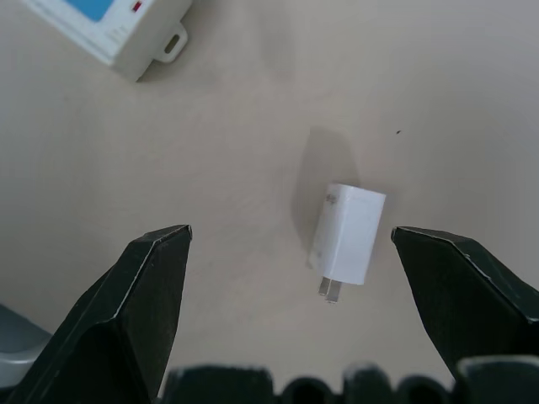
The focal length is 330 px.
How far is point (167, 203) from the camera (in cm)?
18.8
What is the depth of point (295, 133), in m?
0.192
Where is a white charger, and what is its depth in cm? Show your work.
Position in the image: (348, 233)
Edge pixels: (328, 299), (357, 187)
Size in the image = sqrt((357 - 328)^2 + (299 - 187)^2) = 116 px
Physical size: about 6.3 cm
Distance = focal length * physical size / size in the image = 330 * 6.3 / 116 = 17.9 cm
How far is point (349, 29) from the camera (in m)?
0.187
